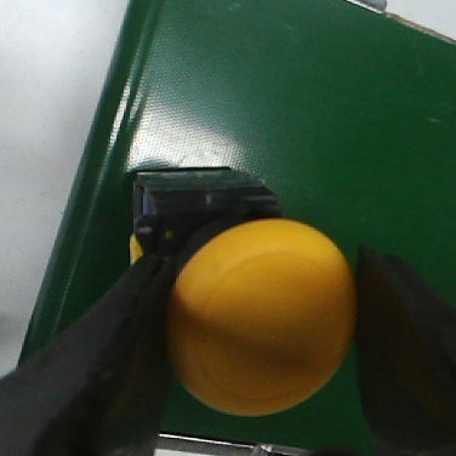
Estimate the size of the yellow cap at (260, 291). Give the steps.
Real size ~ 3.7 cm
Endpoints: (256, 221), (268, 412)
Size in the image = sqrt((268 - 256)**2 + (412 - 221)**2) = 191 px
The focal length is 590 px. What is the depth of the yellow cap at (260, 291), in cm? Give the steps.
Depth = focal length * real size / size in the image = 590 * 3.7 / 191 = 11.4 cm
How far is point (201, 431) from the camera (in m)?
0.193
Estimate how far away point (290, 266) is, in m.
0.114
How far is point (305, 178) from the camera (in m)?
0.198
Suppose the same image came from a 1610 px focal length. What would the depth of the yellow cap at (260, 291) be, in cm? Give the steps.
Depth = focal length * real size / size in the image = 1610 * 3.7 / 191 = 31.2 cm
